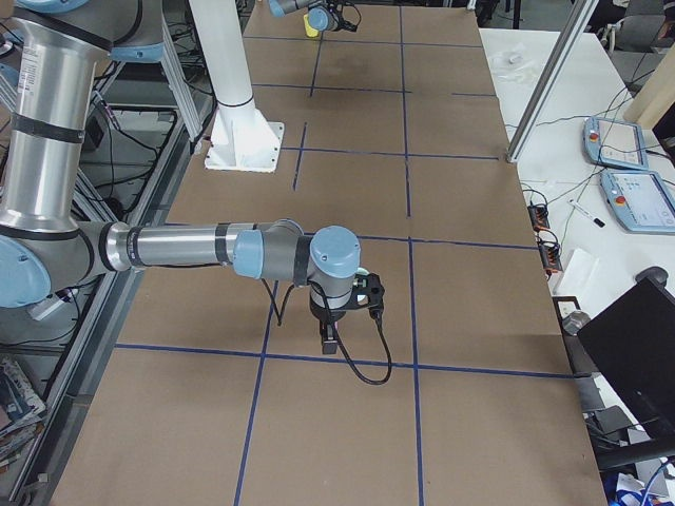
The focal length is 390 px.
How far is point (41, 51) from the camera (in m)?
0.52
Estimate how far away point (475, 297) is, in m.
1.12
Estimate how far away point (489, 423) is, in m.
0.93
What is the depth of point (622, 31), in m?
2.60
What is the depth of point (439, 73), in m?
1.79
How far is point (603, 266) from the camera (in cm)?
130.3
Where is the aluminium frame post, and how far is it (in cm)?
(579, 19), 101.8 cm
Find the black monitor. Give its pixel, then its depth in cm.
(634, 339), 82.1 cm
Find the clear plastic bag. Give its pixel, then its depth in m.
(515, 65), 1.949 m
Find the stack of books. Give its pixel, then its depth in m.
(22, 409), 1.523 m
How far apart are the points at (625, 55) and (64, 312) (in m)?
3.73
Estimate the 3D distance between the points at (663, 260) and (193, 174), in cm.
164.8
